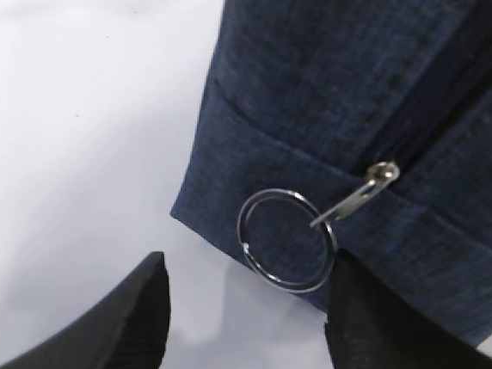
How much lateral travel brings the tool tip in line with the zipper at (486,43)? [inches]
1.7 in right

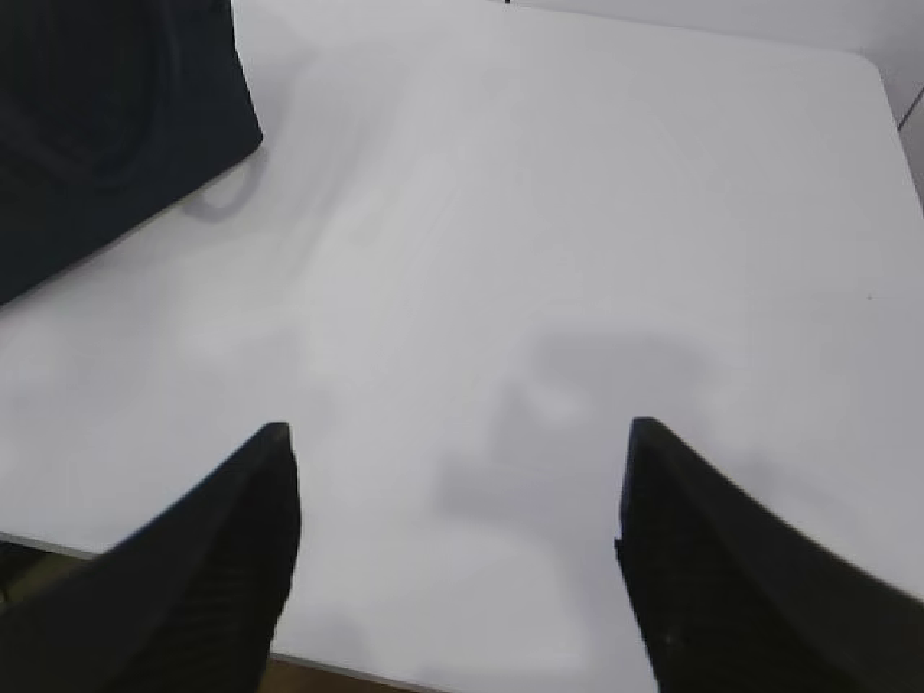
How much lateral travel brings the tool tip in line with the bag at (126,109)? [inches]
7.4 in left

